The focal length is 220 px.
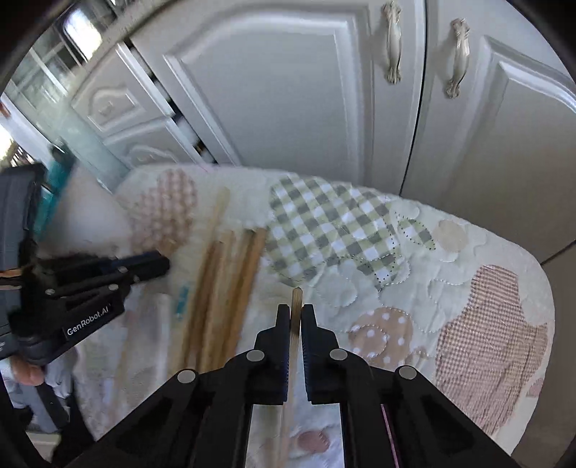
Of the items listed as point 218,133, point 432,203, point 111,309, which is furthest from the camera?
point 218,133

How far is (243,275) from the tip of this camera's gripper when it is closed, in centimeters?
5.1

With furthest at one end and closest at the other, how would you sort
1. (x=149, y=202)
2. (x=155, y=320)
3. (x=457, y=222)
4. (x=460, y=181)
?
(x=460, y=181)
(x=149, y=202)
(x=155, y=320)
(x=457, y=222)

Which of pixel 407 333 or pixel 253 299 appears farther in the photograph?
pixel 253 299

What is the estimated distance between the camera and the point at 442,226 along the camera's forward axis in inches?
5.34

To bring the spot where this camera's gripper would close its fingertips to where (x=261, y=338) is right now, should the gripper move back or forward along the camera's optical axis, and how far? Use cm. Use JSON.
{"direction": "back", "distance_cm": 4.1}

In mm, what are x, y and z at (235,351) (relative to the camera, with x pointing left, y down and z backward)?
(38, 66, -141)

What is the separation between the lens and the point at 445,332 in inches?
4.45

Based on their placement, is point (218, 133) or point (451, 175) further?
point (218, 133)

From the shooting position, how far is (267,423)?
11.8cm

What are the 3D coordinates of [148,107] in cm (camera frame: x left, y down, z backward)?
(30.3, -31.5, -32.0)

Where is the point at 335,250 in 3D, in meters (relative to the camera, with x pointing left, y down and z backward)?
(-0.031, -0.003, -0.150)

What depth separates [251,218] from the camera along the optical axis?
0.578 ft

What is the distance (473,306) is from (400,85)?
0.249 meters

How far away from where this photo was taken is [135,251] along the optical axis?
0.671 ft

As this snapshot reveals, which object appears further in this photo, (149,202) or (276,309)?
(149,202)

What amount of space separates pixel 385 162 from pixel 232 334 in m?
0.340

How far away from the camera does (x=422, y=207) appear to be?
0.146 metres

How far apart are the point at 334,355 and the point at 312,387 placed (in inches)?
0.63

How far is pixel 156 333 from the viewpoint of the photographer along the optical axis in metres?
0.162

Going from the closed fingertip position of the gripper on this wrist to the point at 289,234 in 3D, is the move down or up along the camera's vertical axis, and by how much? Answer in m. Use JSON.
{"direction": "up", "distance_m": 0.052}

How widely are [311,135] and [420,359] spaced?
34.9cm

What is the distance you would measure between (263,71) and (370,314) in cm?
32.4

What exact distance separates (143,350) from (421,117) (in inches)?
16.21

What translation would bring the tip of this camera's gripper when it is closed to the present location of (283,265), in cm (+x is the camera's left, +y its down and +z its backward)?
(0.6, -3.0, -2.7)

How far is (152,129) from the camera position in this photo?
1.249 ft

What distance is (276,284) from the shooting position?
153 mm
